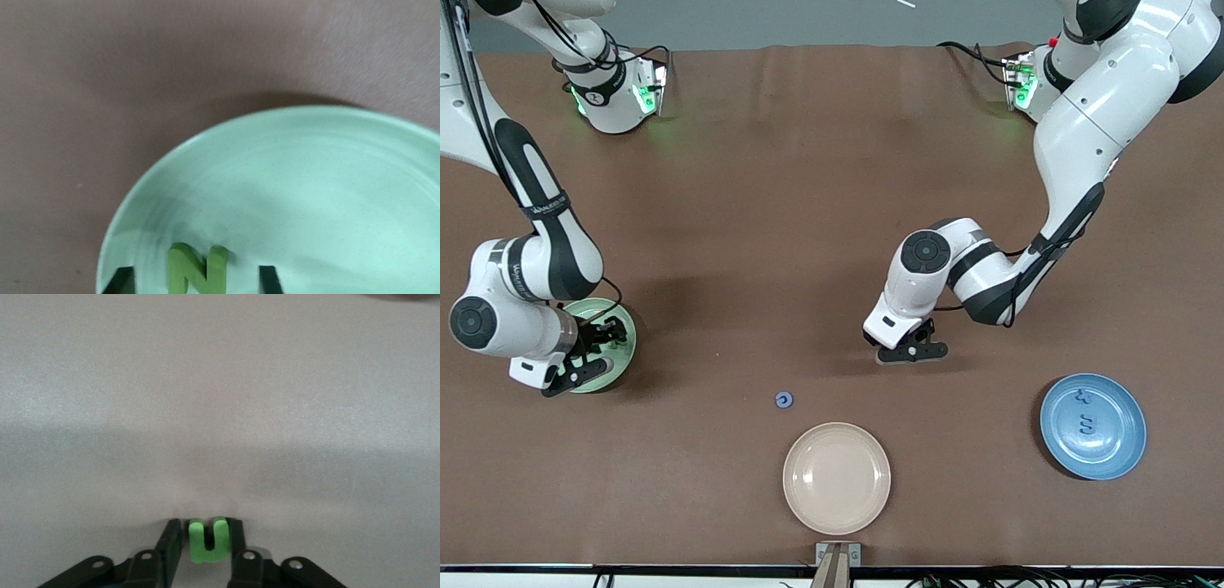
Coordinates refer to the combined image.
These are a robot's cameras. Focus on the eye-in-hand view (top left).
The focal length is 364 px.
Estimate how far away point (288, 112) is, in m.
0.140
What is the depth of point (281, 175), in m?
0.167
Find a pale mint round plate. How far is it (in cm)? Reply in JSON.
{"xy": [368, 206], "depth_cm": 16.5}
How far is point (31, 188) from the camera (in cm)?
19.6
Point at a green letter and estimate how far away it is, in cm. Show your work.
Location: (196, 274)
Edges: (167, 272), (226, 277)
Apparent size = √((226 - 167)² + (277 - 272)²) = 59 px
Real size ≈ 3.0 cm
Depth = focal length · real size / apparent size = 364 · 3.0 / 59 = 18.5 cm
